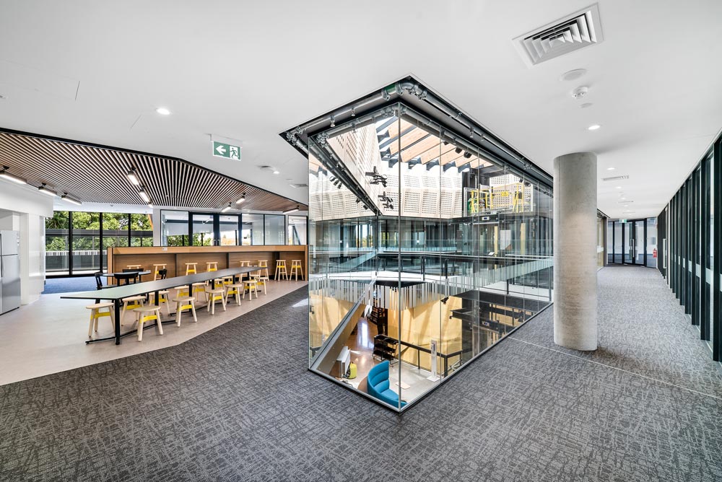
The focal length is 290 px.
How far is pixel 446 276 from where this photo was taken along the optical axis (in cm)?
390

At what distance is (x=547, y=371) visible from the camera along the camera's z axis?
3.49 meters

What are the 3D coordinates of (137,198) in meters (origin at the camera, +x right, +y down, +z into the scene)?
(-8.28, -1.56, 10.64)

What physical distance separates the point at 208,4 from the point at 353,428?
3.14 metres

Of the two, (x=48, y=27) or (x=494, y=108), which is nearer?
(x=48, y=27)

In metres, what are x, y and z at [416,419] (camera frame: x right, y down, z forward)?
(0.49, 1.58, 2.55)

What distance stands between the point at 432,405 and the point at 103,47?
3.96m

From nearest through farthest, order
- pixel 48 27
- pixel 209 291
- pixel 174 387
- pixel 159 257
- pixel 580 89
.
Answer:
pixel 48 27
pixel 580 89
pixel 174 387
pixel 209 291
pixel 159 257

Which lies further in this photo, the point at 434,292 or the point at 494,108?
the point at 434,292

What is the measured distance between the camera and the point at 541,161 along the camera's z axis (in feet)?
15.7

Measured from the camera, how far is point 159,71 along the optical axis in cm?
233

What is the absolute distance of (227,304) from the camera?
7289 millimetres

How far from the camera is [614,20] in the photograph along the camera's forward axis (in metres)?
1.69

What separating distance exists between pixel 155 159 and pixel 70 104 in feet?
7.42

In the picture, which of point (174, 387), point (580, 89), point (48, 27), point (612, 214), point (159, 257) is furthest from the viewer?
point (612, 214)

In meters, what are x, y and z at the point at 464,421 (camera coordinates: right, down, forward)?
(0.90, 1.58, 2.51)

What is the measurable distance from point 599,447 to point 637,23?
2.92 metres

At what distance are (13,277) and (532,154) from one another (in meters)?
11.3

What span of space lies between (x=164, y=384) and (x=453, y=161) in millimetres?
4298

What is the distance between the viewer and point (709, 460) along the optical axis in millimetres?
2070

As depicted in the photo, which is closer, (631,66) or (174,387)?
(631,66)

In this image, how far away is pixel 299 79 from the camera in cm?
242

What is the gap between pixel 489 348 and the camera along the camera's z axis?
13.9 ft
